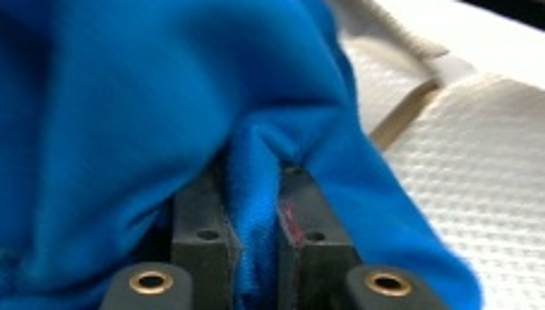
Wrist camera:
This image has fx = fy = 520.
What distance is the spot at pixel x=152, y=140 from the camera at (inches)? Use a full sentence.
The camera is separated from the spot at pixel x=152, y=140 by 3.4 in.
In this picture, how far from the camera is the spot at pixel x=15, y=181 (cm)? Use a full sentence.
The spot at pixel x=15, y=181 is at a depth of 8.7 cm.
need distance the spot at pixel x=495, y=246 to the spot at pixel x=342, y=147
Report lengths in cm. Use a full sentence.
Measured point to point, the spot at pixel x=495, y=246 and the spot at pixel x=342, y=147 are 9.6 cm apart.
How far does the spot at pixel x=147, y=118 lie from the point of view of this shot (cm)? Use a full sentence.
The z-distance from the camera to the spot at pixel x=147, y=118 is 8.5 cm.
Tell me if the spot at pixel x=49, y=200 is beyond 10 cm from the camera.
no
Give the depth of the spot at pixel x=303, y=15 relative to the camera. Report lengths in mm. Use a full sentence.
From where the picture was taken, the spot at pixel x=303, y=15 is about 101 mm away.
